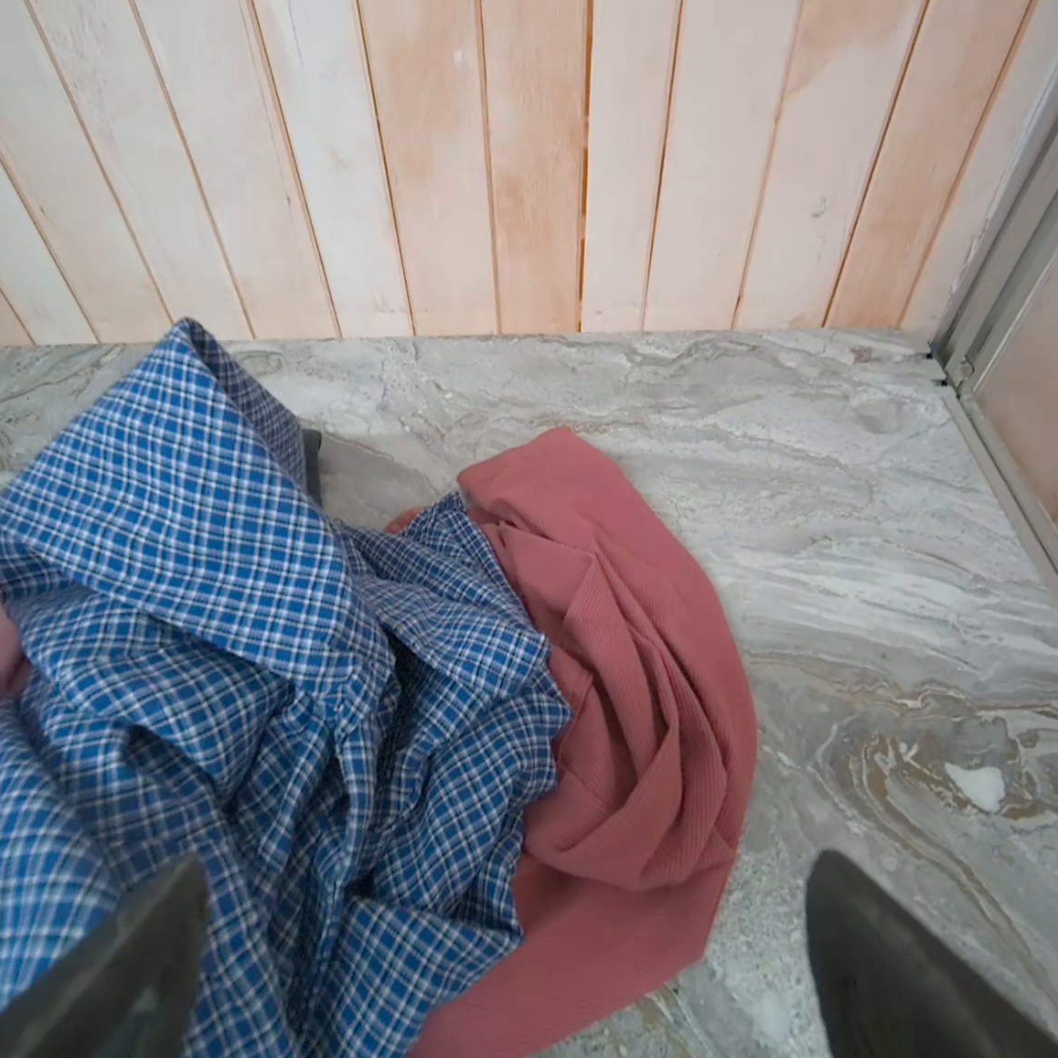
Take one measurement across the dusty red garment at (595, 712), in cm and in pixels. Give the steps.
Physical span ≈ 23.7 cm
Opposite edges: (555, 1041), (625, 478)
Span in the image = sqrt((625 - 555)^2 + (1041 - 478)^2) = 567 px
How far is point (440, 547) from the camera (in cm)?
30.3
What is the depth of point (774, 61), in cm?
36.2
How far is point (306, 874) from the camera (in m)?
0.18
